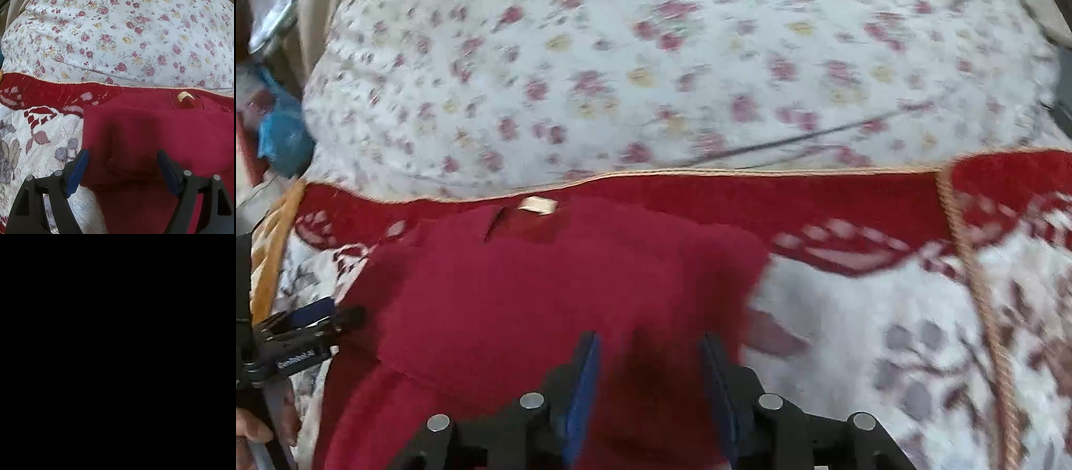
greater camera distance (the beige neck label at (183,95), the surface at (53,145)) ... The beige neck label at (183,95).
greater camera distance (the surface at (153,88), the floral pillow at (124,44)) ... The surface at (153,88).
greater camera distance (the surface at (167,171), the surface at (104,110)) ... The surface at (104,110).
